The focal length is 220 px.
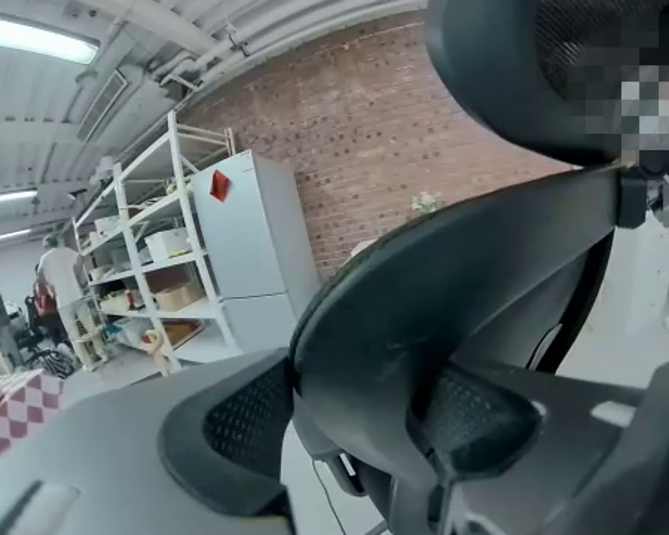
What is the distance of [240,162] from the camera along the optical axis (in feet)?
3.831

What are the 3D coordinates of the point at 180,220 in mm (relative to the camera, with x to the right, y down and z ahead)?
(-1638, -457, 2129)

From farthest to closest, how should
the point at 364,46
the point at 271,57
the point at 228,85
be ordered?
the point at 228,85
the point at 271,57
the point at 364,46

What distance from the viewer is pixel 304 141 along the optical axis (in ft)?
5.343

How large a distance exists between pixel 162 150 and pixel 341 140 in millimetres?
1397

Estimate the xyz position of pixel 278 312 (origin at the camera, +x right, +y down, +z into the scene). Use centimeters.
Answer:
(-35.8, 29.3, 143.7)

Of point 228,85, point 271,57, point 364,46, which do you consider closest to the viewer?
point 364,46

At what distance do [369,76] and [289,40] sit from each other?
0.713 m

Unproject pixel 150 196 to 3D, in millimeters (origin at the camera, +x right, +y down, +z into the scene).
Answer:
(-2267, -795, 2281)

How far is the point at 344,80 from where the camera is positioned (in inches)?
54.35

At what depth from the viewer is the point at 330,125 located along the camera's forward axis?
152.7 cm

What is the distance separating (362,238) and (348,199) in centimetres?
32.0

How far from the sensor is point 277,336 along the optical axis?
1.508m

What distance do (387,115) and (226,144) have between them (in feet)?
4.555

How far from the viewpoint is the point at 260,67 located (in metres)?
1.523

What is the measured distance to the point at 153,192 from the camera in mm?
2242

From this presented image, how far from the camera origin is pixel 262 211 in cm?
123.8

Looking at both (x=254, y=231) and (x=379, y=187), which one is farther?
(x=379, y=187)

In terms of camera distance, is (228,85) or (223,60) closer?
(223,60)

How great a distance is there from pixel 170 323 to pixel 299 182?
87.20 inches

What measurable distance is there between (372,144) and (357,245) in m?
0.788

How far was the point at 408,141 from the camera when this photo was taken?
4.595 feet

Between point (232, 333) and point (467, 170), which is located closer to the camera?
point (467, 170)
